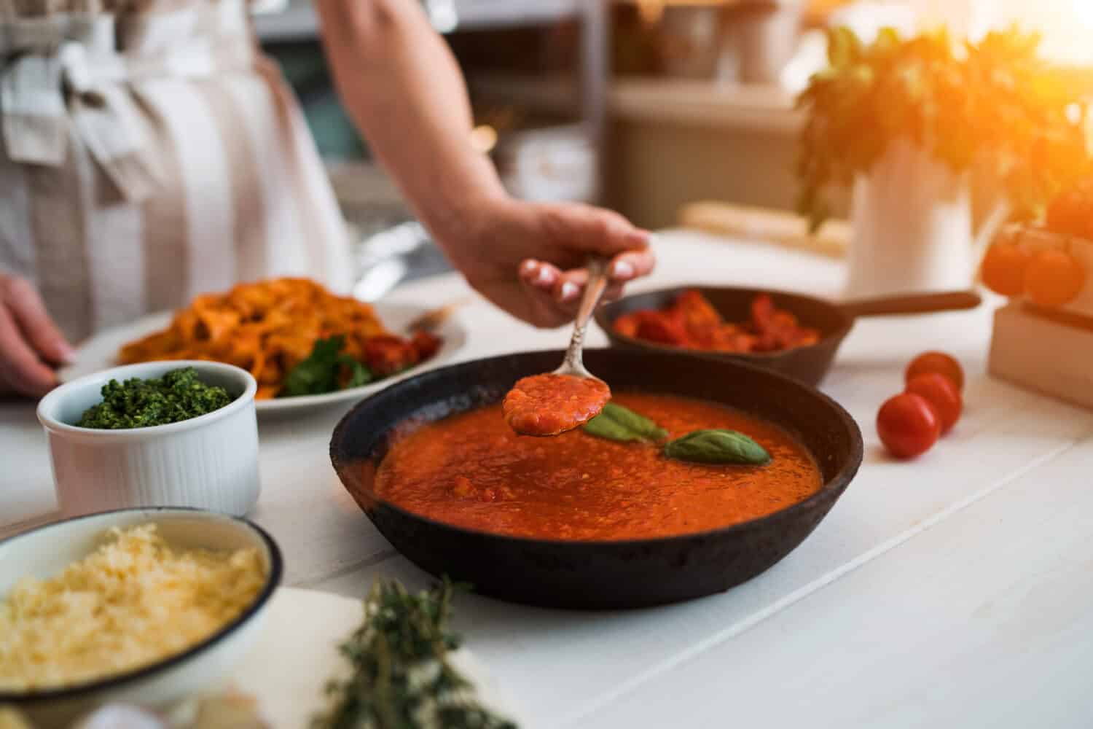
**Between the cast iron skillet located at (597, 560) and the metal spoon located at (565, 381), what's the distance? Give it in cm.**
Approx. 18.6 cm

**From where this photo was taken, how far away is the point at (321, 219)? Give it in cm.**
Approx. 131.1 cm

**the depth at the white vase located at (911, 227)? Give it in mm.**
Approx. 1097 mm

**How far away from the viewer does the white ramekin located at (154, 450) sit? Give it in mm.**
Approx. 727 mm

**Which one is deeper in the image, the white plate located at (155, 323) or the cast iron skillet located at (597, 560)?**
The white plate

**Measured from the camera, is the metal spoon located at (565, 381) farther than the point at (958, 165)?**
No

